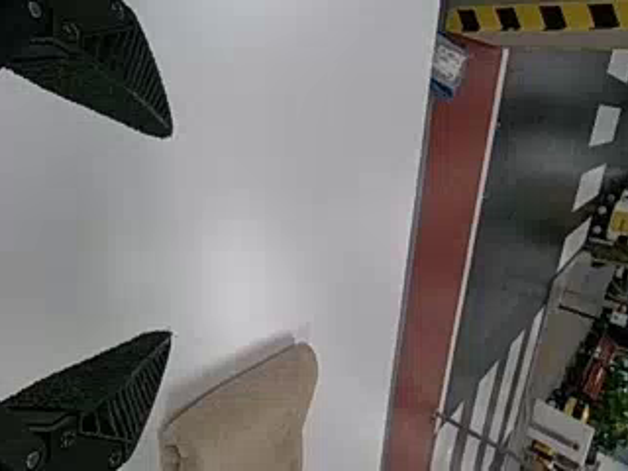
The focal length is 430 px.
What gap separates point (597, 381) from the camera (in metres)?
9.084

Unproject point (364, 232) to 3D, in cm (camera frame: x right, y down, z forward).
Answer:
(6.4, -0.4, 53.5)

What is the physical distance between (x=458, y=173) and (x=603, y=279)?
7.975 meters

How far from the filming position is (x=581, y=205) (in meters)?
6.131

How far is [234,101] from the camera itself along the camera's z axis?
0.349 meters

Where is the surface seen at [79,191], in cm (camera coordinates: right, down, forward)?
(-15.1, -2.9, 28.2)

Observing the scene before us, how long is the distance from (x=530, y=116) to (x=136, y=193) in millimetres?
3802

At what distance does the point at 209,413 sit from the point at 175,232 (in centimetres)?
18.0

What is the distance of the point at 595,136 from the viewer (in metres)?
5.612

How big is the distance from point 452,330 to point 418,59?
310.0cm

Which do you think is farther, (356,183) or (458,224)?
(458,224)

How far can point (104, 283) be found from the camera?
30.9 cm

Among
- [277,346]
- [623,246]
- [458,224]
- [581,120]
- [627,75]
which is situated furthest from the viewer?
[623,246]

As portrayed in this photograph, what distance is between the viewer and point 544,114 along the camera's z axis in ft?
12.182

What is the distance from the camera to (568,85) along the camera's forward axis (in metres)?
4.026

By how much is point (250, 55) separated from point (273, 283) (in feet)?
0.706

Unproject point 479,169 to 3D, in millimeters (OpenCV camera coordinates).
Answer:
(1166, -462, 2923)

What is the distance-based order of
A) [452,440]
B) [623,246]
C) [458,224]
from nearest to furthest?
[458,224]
[452,440]
[623,246]

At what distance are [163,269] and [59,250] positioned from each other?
3.03 inches

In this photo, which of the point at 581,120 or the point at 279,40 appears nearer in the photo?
the point at 279,40

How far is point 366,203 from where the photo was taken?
0.523m

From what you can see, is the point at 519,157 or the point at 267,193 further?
the point at 519,157

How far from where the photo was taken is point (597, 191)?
22.833 feet
